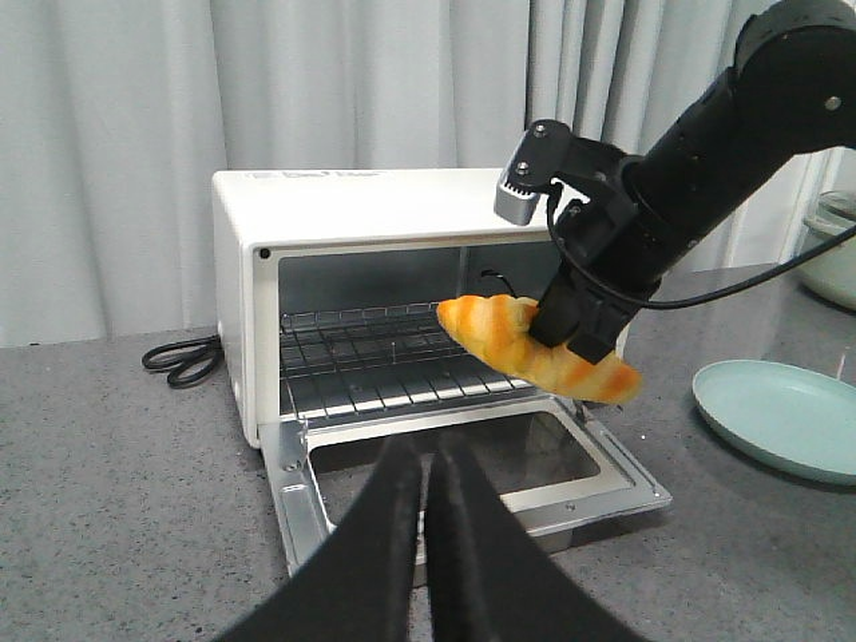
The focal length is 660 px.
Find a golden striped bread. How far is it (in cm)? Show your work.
Location: (491, 327)
Opposite edges: (459, 298), (616, 401)
Size in the image = √((616 − 459)² + (401 − 298)²) = 188 px
Real size ≈ 13.3 cm
Depth = focal length × real size / size in the image = 660 × 13.3 / 188 = 46.7 cm
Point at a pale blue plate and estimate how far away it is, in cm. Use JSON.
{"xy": [789, 415], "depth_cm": 67.6}
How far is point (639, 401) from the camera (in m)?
0.689
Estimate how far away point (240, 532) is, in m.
0.480
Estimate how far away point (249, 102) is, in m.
0.727
